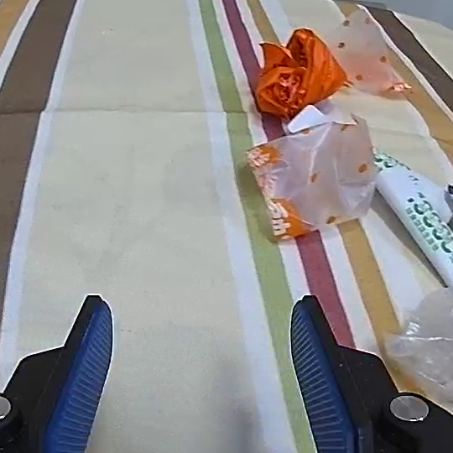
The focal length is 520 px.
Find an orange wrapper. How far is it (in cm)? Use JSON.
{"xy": [301, 70], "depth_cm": 26.9}
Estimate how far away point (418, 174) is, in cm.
24.3
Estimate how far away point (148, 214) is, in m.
0.217
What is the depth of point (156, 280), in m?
0.192
